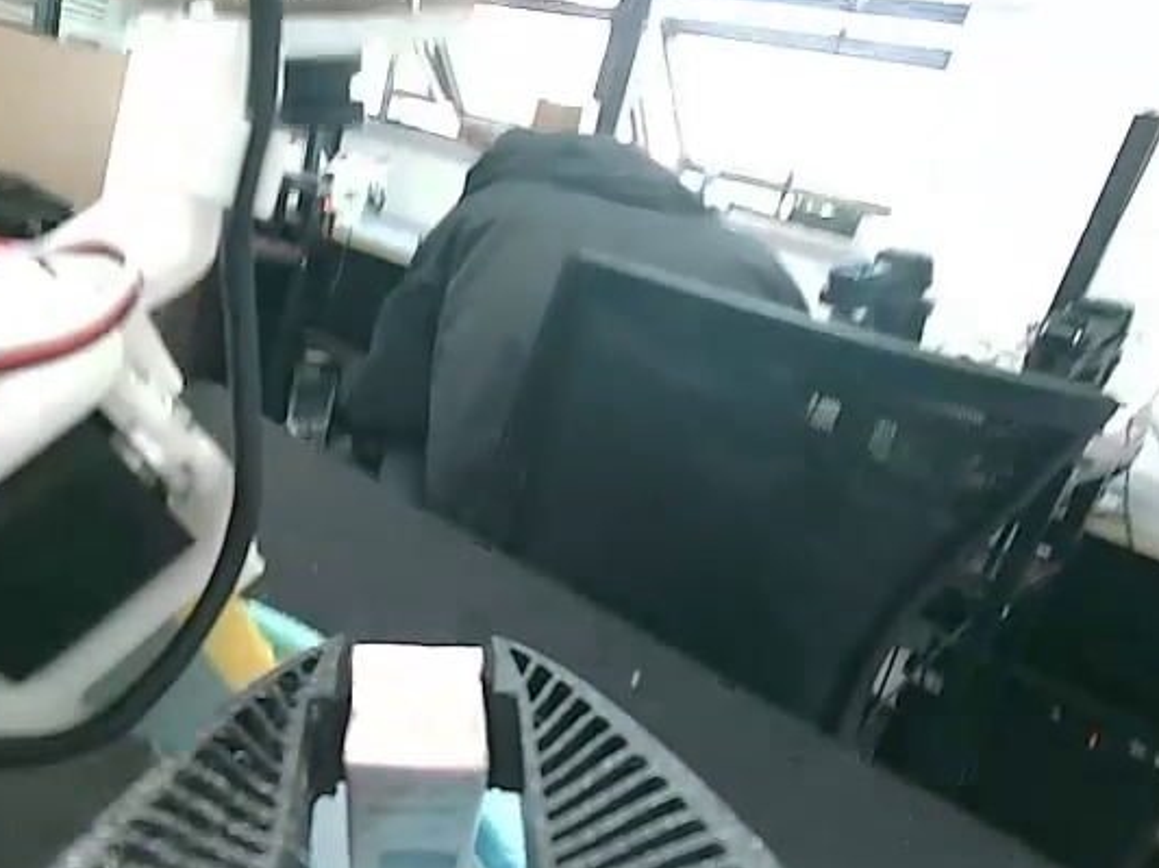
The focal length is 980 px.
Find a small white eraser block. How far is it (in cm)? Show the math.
Position in the image: (416, 729)
Opposite edges: (349, 794), (481, 794)
Apparent size = 481 − 349 = 132 px
Physical size ≈ 1.6 cm
Distance from the camera = focal length × physical size / apparent size = 980 × 1.6 / 132 = 11.9 cm
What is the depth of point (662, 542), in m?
0.74
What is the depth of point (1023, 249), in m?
2.04
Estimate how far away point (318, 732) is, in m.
0.12
